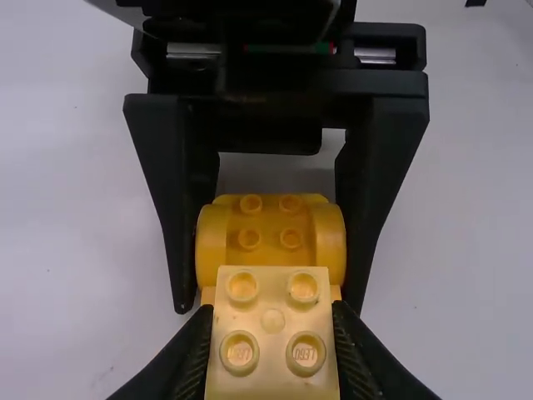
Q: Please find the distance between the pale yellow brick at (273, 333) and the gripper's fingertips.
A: Around 7 mm
